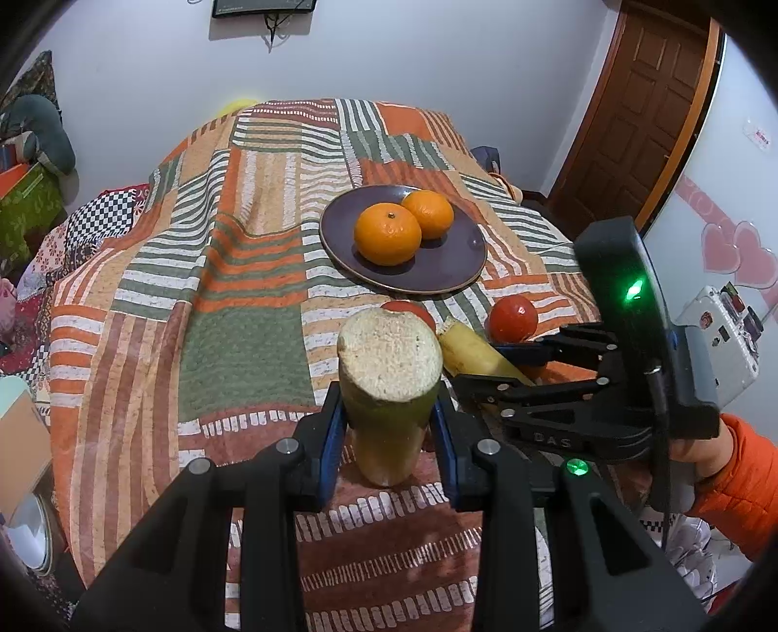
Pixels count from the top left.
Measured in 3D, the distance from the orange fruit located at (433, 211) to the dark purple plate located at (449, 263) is 6.1 centimetres.
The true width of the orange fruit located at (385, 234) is 6.7 centimetres.
